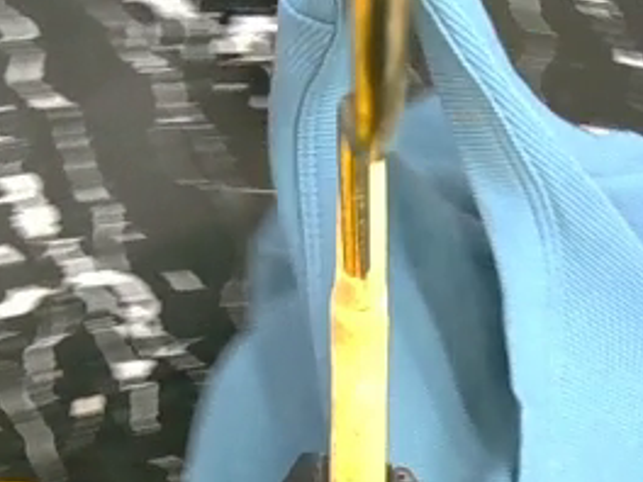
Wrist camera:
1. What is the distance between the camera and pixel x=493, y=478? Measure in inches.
10.5 in
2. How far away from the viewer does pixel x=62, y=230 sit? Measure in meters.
0.370 m
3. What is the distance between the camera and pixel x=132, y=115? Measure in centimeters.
39.3 cm
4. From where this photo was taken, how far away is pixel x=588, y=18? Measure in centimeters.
43.6 cm
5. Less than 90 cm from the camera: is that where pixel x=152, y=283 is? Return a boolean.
true
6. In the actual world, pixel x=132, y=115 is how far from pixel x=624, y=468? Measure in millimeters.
234 mm
